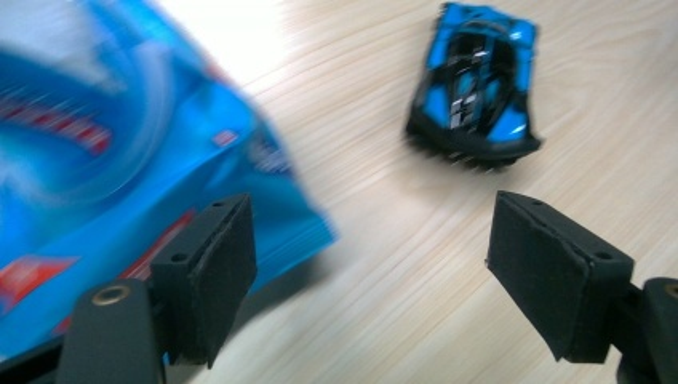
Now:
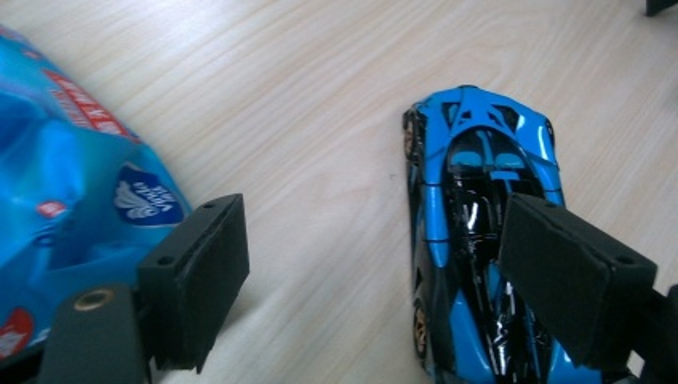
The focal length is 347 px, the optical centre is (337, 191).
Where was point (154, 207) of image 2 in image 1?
[272, 167]
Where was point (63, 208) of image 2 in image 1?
[235, 136]
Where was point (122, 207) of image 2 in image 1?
[251, 162]
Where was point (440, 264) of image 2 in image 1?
hidden
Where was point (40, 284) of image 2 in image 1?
[212, 192]
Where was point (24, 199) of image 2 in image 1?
[203, 129]
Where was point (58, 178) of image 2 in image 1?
[226, 119]
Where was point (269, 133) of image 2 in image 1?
[362, 129]
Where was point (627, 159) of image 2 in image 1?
out of view
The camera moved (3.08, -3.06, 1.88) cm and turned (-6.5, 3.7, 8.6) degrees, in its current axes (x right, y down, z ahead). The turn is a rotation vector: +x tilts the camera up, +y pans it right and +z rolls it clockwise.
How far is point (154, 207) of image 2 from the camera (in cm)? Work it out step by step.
Match in image 1: (272, 167)
Lens distortion: small
Without the rotation = (272, 167) rotated by (6.5, -3.7, -8.6) degrees = (242, 139)
Disparity in x = 242 - 154 = 88 px
Pixels from centre = 242 - 337 = -95 px
Depth = (focal length · move right - pixels from centre · move ahead) / disparity = (347 · 3.08 - (-95) · 1.88) / 88 = (1068.76 - (-178.6)) / 88 = 1247.36 / 88 = 14.2 cm
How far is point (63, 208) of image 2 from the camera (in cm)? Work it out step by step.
Match in image 1: (235, 136)
Lens distortion: small
Without the rotation = (235, 136) rotated by (6.5, -3.7, -8.6) degrees = (197, 112)
Disparity in x = 197 - 63 = 134 px
Pixels from centre = 197 - 337 = -140 px
Depth = (focal length · move right - pixels from centre · move ahead) / disparity = (347 · 3.08 - (-140) · 1.88) / 134 = (1068.76 - (-263.2)) / 134 = 1331.96 / 134 = 9.9 cm
